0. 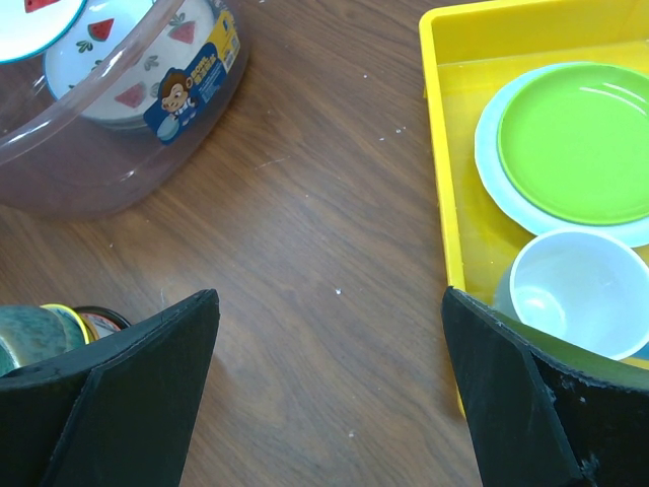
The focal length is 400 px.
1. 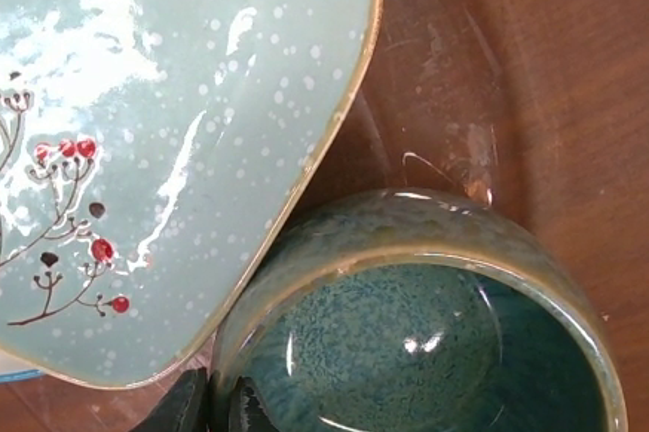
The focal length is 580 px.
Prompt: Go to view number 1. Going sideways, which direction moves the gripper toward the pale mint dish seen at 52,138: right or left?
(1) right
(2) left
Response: 2

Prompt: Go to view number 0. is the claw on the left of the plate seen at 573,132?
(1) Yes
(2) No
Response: 1

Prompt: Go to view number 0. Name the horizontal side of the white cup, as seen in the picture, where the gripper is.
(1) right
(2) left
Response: 2

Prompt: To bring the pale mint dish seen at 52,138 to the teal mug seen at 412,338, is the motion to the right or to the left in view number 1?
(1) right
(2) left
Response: 1

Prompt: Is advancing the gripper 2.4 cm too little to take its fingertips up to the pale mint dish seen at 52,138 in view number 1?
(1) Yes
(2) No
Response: 1

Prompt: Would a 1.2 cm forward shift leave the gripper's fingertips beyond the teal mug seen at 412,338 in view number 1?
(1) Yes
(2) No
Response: 2

